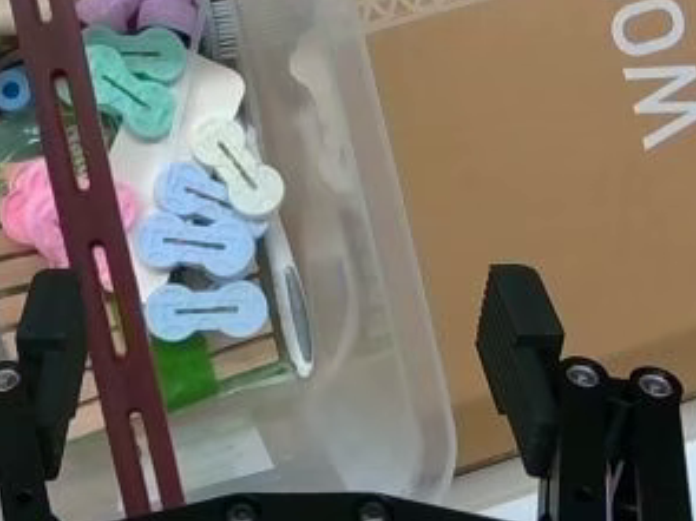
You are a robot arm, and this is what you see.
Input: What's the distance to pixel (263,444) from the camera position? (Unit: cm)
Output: 38.9 centimeters, roughly.
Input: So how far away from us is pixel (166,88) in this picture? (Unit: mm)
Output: The depth is 401 millimeters.
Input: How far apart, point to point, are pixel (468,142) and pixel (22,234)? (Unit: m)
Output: About 0.223 meters.
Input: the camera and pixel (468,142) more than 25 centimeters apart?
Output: yes
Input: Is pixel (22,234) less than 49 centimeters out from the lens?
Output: yes
